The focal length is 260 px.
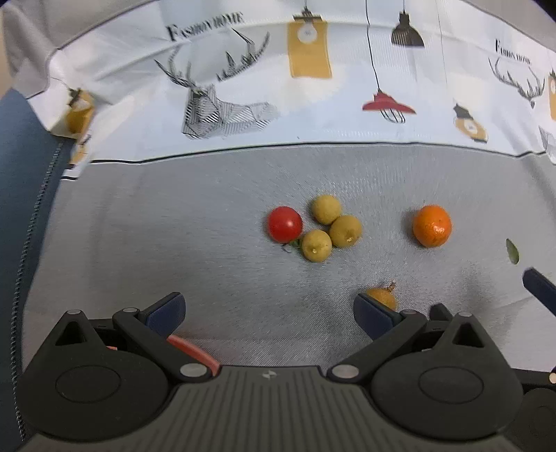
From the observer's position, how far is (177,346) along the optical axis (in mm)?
172

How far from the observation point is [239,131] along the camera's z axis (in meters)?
0.29

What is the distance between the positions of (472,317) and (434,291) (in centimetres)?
13.7

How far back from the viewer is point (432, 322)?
8.5 centimetres

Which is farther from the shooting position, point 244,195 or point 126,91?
point 126,91

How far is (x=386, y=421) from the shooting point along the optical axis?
1.59 inches

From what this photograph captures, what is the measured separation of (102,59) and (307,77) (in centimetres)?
32.0

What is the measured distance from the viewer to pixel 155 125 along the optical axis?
0.998ft

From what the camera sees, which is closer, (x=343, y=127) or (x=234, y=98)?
(x=343, y=127)

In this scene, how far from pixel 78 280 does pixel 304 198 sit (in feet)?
0.84

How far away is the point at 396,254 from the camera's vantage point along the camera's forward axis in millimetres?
215

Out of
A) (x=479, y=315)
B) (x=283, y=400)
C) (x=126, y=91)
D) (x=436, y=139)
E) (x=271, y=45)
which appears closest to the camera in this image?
(x=283, y=400)

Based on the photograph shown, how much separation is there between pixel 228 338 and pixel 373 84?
14.54 inches

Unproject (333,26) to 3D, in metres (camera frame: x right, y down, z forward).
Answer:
(0.091, -0.303, 0.281)

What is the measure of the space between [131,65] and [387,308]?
1.473 ft

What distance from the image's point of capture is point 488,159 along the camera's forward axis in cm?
24.7

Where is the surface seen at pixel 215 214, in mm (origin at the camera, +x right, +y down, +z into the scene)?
(-54, -18, 247)

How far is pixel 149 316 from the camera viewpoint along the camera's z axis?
0.10m

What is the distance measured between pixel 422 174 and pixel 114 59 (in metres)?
0.46

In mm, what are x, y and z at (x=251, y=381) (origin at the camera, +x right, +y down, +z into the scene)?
(-5, 37, 57)

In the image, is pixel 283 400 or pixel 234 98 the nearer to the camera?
pixel 283 400

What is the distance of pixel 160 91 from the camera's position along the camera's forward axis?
33.0 cm

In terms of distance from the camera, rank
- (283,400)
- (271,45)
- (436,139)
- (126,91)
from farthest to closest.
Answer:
(126,91), (271,45), (436,139), (283,400)
